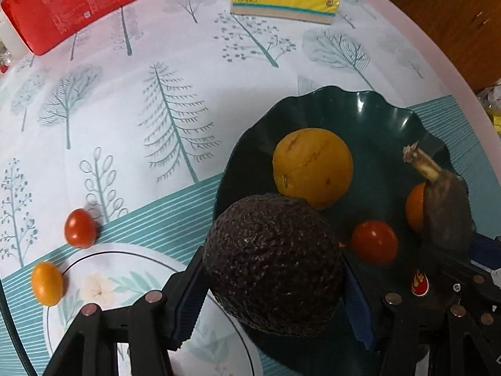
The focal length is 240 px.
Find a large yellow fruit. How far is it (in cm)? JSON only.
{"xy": [313, 166], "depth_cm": 12.8}
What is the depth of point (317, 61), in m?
0.23
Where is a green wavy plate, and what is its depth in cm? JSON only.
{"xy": [348, 112], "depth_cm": 18.9}
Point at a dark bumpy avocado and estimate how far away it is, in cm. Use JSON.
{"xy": [274, 263], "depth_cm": 7.6}
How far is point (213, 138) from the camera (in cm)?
18.3
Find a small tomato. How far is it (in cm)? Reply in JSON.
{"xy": [80, 228], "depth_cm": 12.7}
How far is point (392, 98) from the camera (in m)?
0.23
